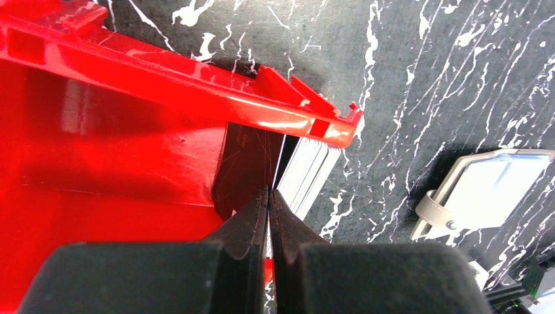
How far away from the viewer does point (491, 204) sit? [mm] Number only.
306
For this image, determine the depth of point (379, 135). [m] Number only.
0.224
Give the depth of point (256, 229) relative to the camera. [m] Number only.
0.090
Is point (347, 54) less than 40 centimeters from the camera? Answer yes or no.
Yes
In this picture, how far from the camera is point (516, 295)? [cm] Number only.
53.8
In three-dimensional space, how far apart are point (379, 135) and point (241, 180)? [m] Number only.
0.121
